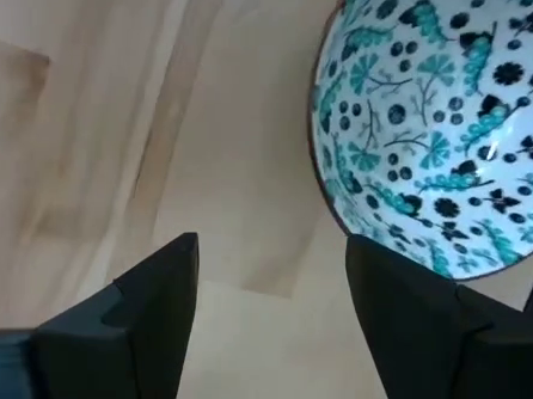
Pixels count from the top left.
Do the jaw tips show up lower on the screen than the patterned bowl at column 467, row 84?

Yes.

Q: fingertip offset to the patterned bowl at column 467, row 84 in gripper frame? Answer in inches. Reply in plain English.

3.4 inches to the right, 1.6 inches up and 3.0 inches forward, gripper frame.

